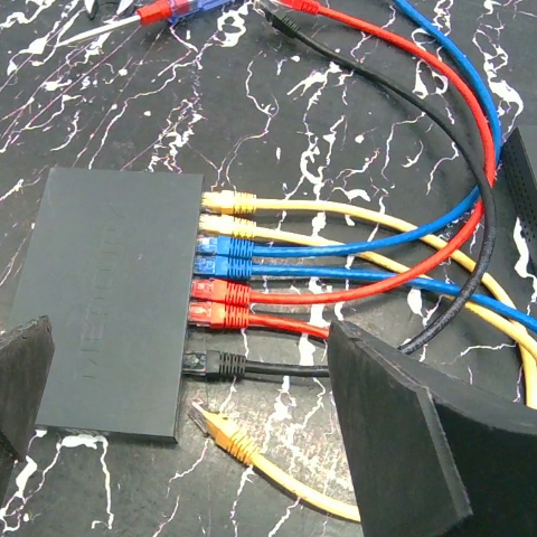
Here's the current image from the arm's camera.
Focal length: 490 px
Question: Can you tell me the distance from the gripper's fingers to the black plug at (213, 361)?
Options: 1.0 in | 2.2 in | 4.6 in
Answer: 4.6 in

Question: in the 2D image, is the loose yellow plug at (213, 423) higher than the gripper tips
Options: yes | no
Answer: no

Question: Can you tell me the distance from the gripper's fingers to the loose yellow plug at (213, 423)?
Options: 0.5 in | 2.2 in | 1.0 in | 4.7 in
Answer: 4.7 in

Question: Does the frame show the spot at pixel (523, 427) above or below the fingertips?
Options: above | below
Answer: below

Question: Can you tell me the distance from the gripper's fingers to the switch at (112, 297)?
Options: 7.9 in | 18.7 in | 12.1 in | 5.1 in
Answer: 5.1 in

